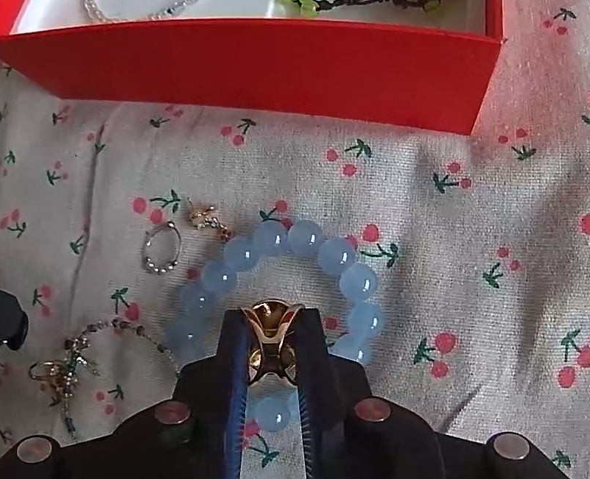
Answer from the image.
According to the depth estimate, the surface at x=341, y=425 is 7.6 centimetres from the camera.
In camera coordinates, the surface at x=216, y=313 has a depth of 15.1 centimetres.
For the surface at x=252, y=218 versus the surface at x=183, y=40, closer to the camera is the surface at x=183, y=40.
